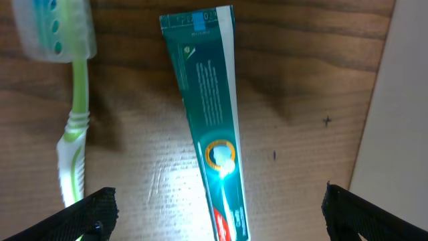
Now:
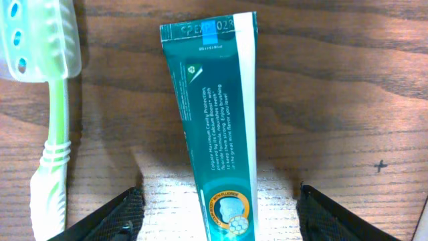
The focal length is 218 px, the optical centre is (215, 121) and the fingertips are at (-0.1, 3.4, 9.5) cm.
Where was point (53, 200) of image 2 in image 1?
[76, 162]
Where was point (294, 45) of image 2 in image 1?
[262, 31]
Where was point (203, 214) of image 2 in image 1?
[199, 162]
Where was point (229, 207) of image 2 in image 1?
[220, 153]
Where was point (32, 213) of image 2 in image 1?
[58, 174]
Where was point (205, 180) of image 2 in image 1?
[201, 133]
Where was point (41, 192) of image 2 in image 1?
[67, 155]
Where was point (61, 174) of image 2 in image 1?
[82, 139]
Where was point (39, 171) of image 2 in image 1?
[64, 137]
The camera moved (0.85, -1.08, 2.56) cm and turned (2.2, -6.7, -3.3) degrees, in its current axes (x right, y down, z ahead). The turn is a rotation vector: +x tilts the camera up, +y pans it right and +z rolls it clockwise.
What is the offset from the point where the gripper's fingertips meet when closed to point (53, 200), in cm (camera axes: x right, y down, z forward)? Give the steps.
In image 1: (76, 162)
Lens distortion: small
Corrected for the turn = (76, 162) rotated by (-2.2, 6.7, 3.3) degrees = (107, 161)
Parallax in x = 107 − 53 = 54 px
Pixels from centre = 107 − 215 = -108 px
Depth = (focal length × move right − pixels from centre × move ahead) ÷ parallax = (218 × 0.85 − (-108) × 2.56) ÷ 54 = (185.3 − (-276.48)) ÷ 54 = 461.78 ÷ 54 = 8.6 cm
Right of the camera = (x − centre x) × depth ÷ focal length = (53 − 215) × 8.6 ÷ 218 = -6.4 cm
Down from the camera = (y − centre y) × depth ÷ focal length = (200 − 121) × 8.6 ÷ 218 = 3.1 cm
From the fingertips = (right, down, depth) − fingertips = (-6.4, 3.1, 8.6) − (-0.1, 3.4, 9.5) = (-6.3, -0.3, -0.9) cm
If I closed now, would that point be between the fingertips? no
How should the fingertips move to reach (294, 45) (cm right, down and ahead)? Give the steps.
In image 1: (262, 31)
Lens distortion: small
Corrected for the turn = (262, 31) rotated by (-2.2, 6.7, 3.3) degrees = (294, 41)
Parallax in y = 41 − 45 = -4 px, too small to triangulate
Depth by eye ≈ 8.1 cm
Right of the camera = (x − centre x) × depth ÷ focal length = (294 − 215) × 8.1 ÷ 218 = 2.9 cm
Down from the camera = (y − centre y) × depth ÷ focal length = (45 − 121) × 8.1 ÷ 218 = -2.8 cm
From the fingertips = (right, down, depth) − fingertips = (2.9, -2.8, 8.1) − (-0.1, 3.4, 9.5) = (3.0, -6.2, -1.4) cm
If I closed now, would that point be between the fingertips? no
